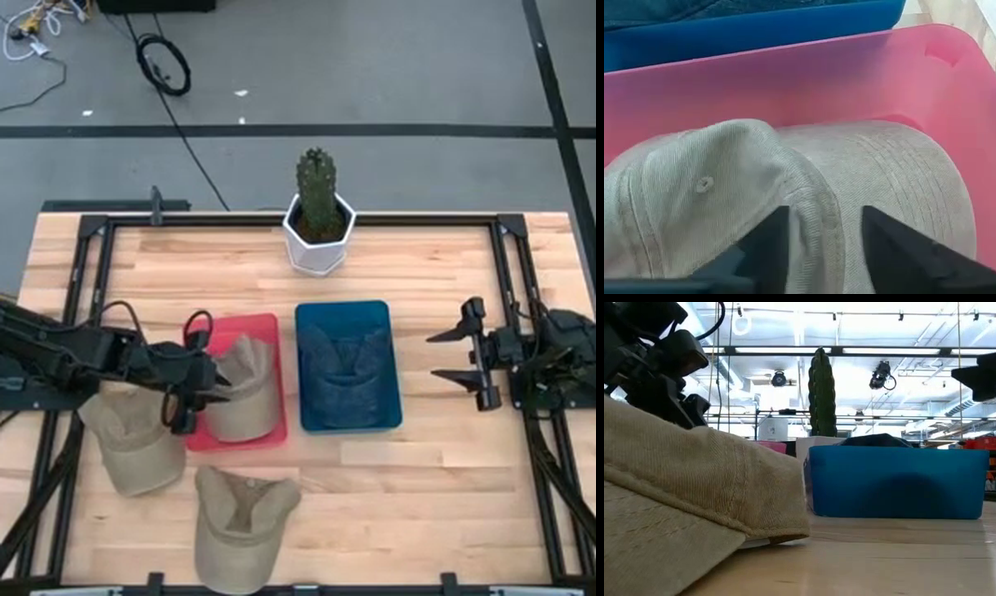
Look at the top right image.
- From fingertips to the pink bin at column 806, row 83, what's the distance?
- 0.103 m.
